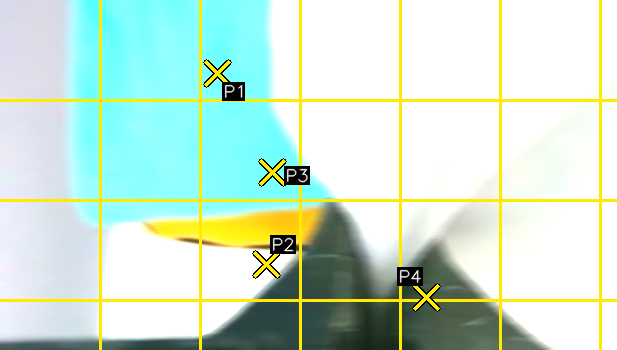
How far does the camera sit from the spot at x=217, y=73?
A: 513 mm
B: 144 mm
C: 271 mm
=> C
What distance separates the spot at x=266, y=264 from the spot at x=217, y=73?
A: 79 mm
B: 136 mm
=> B
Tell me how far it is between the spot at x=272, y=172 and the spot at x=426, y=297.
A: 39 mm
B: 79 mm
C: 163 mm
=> C
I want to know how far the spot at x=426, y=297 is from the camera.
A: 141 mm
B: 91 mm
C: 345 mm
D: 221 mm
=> B
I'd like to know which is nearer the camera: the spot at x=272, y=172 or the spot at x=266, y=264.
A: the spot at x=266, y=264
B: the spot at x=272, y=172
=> B
